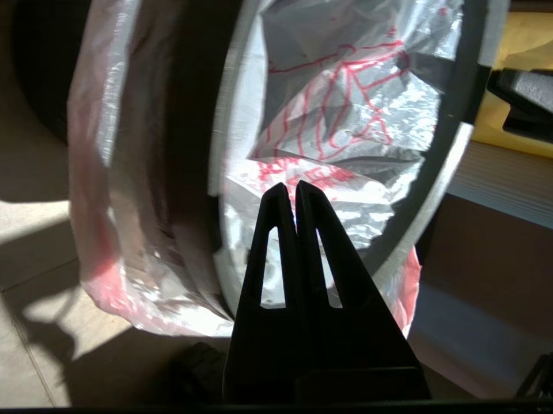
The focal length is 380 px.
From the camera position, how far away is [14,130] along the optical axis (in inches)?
12.65

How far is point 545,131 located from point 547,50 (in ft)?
1.708

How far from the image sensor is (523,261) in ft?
3.444

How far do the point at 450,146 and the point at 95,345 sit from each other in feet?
1.544

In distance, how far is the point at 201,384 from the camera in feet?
1.701

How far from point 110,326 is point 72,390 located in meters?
0.094

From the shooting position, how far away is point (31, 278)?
14.98 inches

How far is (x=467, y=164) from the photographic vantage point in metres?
0.824

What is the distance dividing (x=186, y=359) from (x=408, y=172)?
44.9cm

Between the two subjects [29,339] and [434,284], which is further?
[434,284]

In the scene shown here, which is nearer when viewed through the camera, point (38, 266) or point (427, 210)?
point (427, 210)

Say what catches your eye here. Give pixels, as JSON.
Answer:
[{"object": "thin grey hoop", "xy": [220, 143]}]

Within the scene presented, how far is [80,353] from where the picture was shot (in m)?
0.460

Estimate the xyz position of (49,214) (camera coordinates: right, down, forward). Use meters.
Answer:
(-0.234, 0.007, 0.371)

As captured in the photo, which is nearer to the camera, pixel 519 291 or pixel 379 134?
pixel 379 134

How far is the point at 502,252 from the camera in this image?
3.621 ft

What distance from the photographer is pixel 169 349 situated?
0.582 m

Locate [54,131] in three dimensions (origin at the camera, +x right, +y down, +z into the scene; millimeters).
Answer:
(-211, -71, 342)
